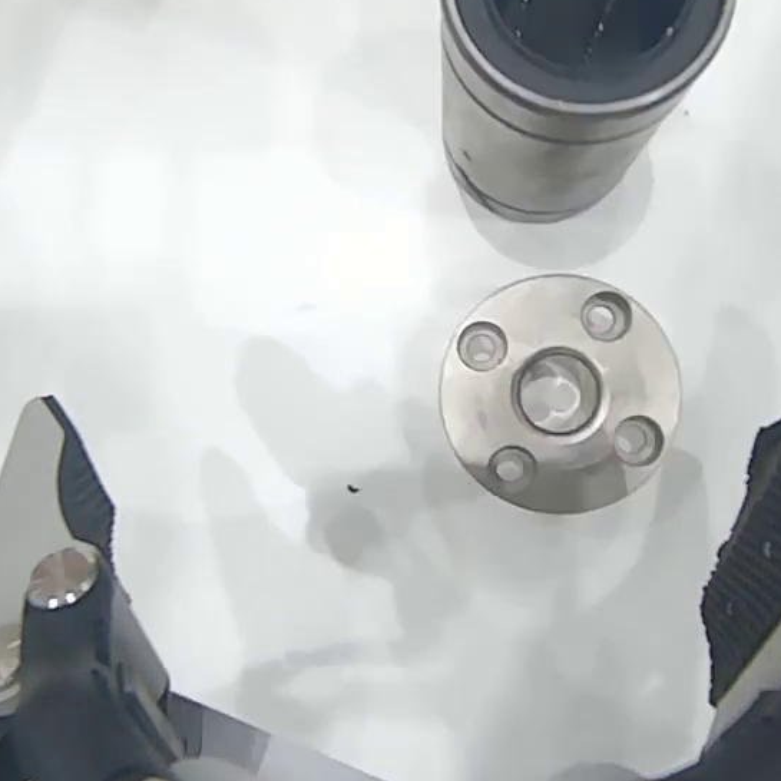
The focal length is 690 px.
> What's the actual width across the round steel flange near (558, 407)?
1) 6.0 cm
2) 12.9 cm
1
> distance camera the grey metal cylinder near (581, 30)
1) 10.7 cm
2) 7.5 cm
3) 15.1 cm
3
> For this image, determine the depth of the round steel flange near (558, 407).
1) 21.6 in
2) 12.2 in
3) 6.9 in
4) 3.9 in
3
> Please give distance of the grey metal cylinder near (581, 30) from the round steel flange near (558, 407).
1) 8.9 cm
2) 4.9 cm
1
